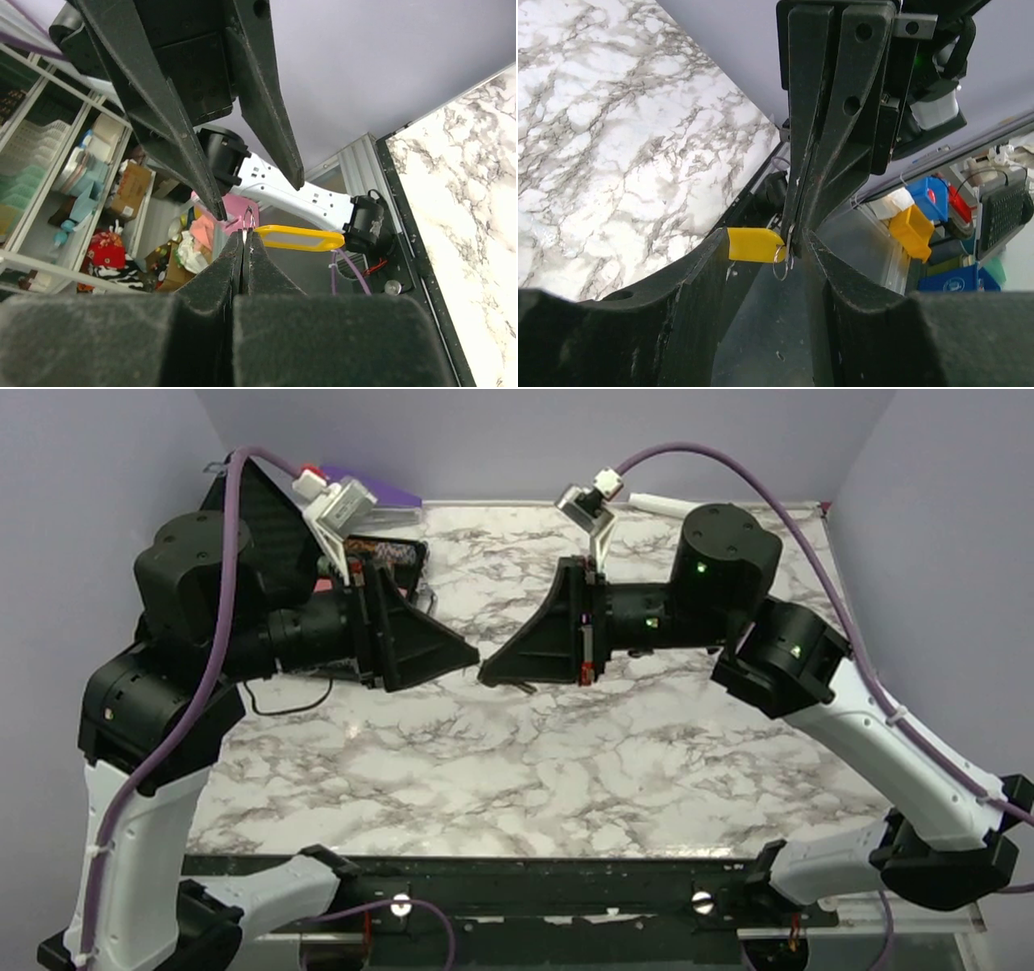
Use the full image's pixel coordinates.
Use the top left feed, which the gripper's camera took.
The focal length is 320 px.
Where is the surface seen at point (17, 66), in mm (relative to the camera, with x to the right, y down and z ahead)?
(-1631, -865, 2102)

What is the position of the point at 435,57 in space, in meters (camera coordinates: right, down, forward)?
(0.345, -0.271, 0.617)

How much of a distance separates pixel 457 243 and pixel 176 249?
6.418 ft

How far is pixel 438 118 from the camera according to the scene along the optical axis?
2.149 ft

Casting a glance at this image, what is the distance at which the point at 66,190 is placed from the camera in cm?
210.1

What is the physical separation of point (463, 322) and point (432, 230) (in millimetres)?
158

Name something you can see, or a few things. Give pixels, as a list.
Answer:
- thin metal keyring (252,217)

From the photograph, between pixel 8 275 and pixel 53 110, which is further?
pixel 53 110

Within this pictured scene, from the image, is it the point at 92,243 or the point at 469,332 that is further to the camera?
the point at 92,243

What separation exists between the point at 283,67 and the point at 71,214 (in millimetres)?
1959

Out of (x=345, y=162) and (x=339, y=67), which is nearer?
(x=339, y=67)

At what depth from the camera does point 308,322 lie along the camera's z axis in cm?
3.2

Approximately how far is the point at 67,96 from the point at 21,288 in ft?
4.581

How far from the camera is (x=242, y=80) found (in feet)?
0.558

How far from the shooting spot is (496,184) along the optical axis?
519mm

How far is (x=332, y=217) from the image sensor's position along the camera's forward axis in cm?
51.2

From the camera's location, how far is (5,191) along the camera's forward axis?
176.4 cm

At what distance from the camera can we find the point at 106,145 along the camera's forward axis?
2.370m
